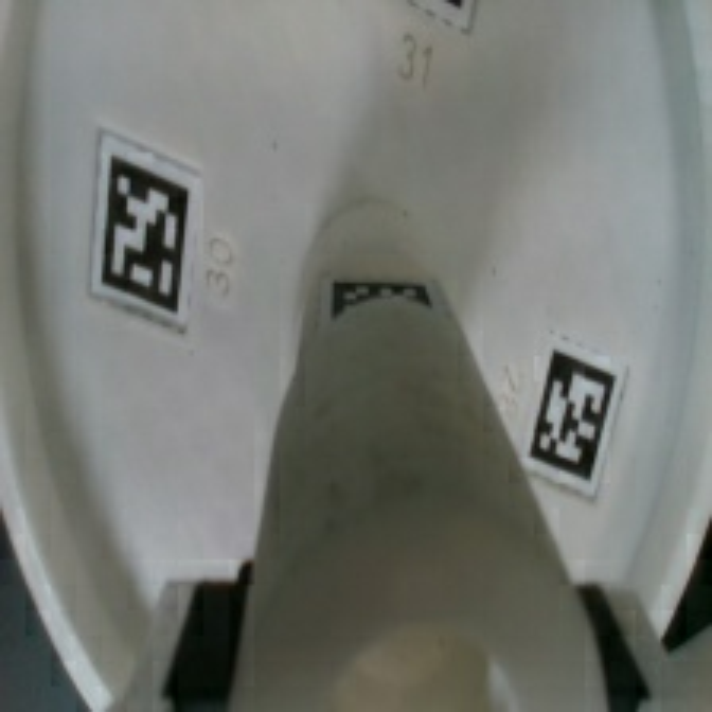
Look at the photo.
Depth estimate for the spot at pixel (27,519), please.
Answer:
~136 millimetres
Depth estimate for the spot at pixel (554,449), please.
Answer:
~152 millimetres
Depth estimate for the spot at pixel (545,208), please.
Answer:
~139 millimetres
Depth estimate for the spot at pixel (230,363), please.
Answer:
~144 millimetres
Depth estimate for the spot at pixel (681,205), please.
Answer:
~138 millimetres
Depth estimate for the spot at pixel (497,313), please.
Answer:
~144 millimetres
